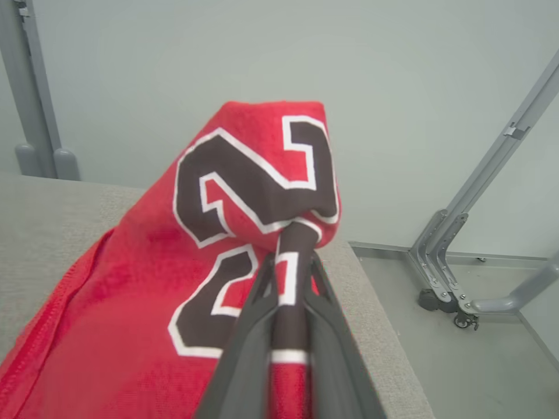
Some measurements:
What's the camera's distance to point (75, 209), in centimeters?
About 28.9 cm
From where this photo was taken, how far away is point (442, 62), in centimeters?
About 59.8 cm
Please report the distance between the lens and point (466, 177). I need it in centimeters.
About 78.2 cm
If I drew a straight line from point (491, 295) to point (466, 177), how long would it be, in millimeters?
About 491 mm
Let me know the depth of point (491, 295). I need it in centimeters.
About 97.0 cm
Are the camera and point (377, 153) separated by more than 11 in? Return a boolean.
True
